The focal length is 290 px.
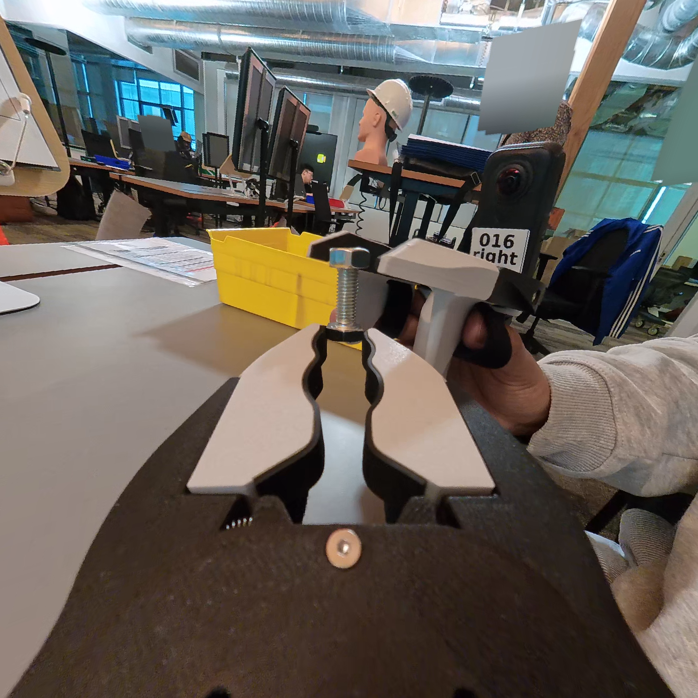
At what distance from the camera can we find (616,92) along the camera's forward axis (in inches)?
144.82

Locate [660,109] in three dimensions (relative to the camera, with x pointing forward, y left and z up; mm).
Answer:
(3726, -3962, 3046)

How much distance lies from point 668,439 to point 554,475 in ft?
4.34

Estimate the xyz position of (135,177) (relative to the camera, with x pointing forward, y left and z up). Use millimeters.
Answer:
(2111, 1537, 1233)

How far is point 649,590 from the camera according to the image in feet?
0.67

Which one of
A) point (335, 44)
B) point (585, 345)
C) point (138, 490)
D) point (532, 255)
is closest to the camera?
point (138, 490)

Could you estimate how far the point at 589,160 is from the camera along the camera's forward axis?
496.4 cm

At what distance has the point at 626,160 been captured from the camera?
189.82 inches

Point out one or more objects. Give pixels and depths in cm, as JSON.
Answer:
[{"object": "table", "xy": [94, 358], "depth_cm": 27.5}]

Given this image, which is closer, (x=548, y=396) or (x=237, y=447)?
(x=237, y=447)

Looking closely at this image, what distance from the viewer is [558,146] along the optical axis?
17.2cm

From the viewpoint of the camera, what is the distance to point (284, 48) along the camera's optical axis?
4.53 metres

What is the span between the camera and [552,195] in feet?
0.60

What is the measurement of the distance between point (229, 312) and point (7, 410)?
9.76 inches

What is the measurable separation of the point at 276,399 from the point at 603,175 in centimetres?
719.7

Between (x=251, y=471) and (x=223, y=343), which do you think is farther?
(x=223, y=343)

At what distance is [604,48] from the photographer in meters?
1.89

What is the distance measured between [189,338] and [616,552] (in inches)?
19.68
